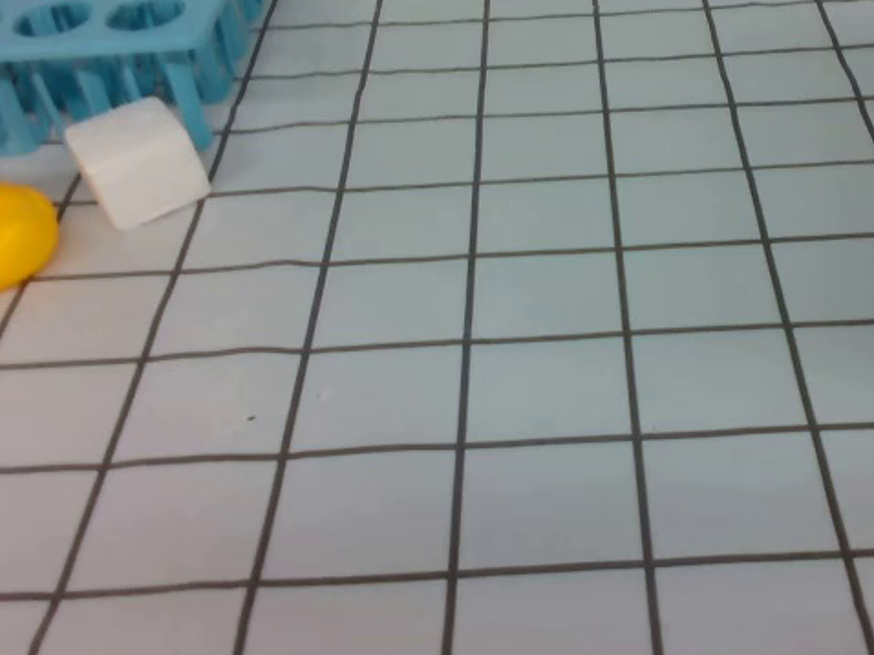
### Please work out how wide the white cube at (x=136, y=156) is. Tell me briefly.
Best guess: 0.033 metres.

